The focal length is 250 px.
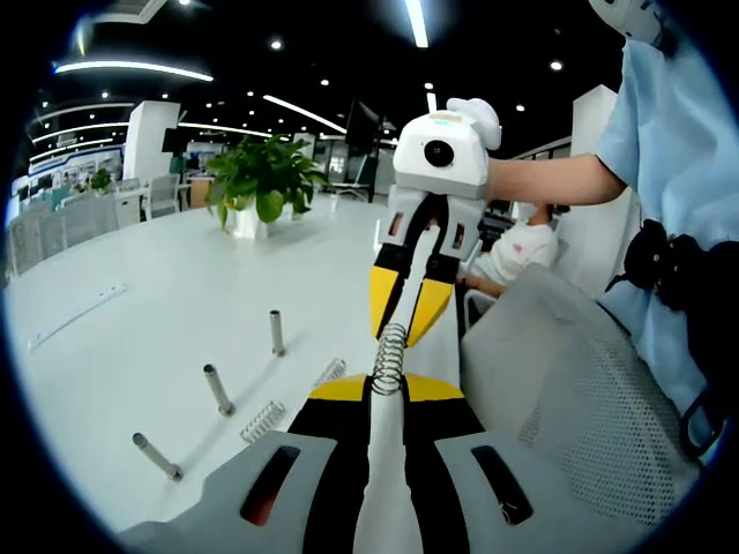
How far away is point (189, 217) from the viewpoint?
779 mm

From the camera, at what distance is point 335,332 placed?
1.053 feet

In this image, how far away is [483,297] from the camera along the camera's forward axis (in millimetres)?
888

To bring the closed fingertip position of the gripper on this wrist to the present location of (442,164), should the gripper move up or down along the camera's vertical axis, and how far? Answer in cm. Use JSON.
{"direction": "up", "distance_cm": 13.8}

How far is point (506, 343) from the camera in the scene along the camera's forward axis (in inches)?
10.03

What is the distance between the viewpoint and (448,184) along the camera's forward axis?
18.1 centimetres

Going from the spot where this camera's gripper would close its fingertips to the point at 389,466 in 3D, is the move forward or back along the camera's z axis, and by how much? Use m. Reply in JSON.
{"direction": "forward", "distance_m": 0.038}

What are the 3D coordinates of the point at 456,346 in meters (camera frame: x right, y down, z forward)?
(0.111, 0.111, 0.328)

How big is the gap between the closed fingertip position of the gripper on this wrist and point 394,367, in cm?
1.2

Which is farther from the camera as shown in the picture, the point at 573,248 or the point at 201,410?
the point at 573,248

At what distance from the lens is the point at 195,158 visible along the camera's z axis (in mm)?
4199

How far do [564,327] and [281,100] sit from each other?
5861 mm

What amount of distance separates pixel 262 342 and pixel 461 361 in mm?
266

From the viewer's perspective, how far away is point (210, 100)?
347.9 centimetres

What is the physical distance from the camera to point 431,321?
15.6 centimetres

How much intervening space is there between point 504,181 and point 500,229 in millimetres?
2440

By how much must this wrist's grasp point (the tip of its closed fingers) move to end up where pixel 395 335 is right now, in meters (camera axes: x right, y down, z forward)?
(0.006, -0.018, 0.033)

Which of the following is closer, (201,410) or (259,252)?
(201,410)

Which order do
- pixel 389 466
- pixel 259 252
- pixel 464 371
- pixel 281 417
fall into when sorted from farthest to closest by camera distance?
pixel 259 252, pixel 464 371, pixel 281 417, pixel 389 466

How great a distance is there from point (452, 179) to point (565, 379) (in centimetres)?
21.5

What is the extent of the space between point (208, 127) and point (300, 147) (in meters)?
6.20

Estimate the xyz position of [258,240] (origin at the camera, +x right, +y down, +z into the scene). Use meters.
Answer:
(-0.341, -0.081, 0.625)

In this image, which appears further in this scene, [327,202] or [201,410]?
[327,202]

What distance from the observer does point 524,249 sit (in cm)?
91.2

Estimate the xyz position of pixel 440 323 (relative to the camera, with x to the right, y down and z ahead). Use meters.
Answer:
(0.099, 0.088, 0.381)

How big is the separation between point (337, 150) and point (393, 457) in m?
6.25

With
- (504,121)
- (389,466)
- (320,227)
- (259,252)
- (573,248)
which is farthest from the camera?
(504,121)
